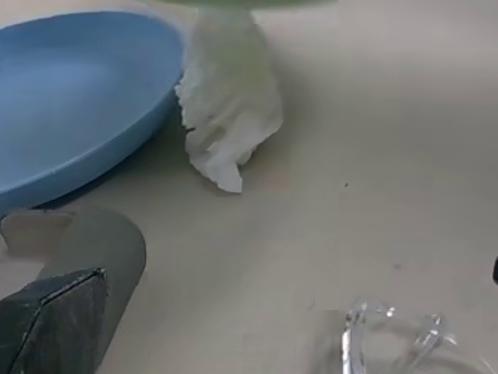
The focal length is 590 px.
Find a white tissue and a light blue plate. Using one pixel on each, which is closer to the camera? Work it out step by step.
White tissue: at (231, 103), depth ≈ 27.1 cm
Light blue plate: at (26, 111), depth ≈ 32.8 cm
Comparison: 27.1 < 32.8
Answer: white tissue
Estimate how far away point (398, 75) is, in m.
0.295
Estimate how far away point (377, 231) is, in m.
0.219
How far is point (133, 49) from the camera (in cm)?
35.3
